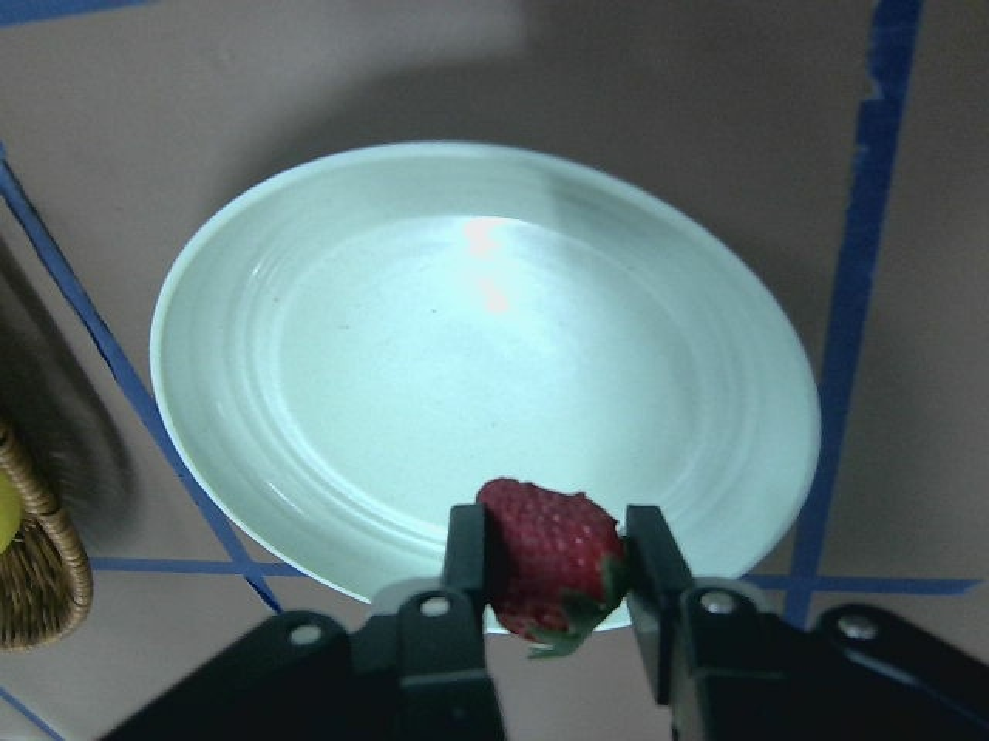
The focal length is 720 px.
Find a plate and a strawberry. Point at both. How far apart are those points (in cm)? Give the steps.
Plate: pixel (404, 324), depth ≈ 21.5 cm
Strawberry: pixel (561, 579), depth ≈ 13.5 cm
Difference in the image plane ≈ 6.7 cm
Depth difference = 21.5 - 13.5 = 8.0 cm
Straight-line distance = sqrt(difference in the image plane^2 + depth difference^2) = sqrt(6.7^2 + 8.0^2) = 10.4 cm
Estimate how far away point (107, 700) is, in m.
0.451
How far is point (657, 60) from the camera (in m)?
0.166
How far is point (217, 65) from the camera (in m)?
0.179
